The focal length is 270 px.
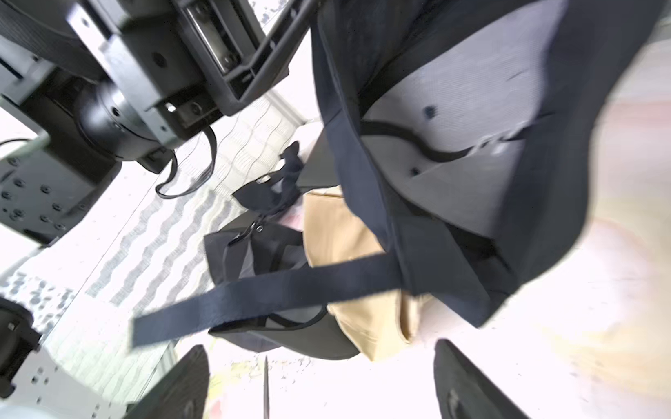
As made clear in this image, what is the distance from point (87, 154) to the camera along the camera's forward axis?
176mm

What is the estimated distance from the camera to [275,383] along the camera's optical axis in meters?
0.43

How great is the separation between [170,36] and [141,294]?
2.526ft

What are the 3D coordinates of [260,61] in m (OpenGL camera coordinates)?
(-0.036, 0.066, -0.126)

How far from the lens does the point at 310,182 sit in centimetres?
53.2

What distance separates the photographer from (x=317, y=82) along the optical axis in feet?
0.41

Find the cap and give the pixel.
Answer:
(459, 132)

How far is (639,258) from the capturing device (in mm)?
245

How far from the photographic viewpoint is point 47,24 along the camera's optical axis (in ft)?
0.45

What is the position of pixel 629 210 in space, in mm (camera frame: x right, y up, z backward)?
(260, -1, -263)

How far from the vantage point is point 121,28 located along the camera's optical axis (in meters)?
0.10

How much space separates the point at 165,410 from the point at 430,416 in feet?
0.96

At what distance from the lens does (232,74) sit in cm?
12.7

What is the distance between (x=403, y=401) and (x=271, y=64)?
32.9 centimetres

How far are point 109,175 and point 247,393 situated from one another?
0.41m

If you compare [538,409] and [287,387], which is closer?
[538,409]

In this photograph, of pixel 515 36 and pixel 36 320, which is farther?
pixel 36 320

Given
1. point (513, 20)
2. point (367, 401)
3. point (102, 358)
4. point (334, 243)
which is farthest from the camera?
point (102, 358)
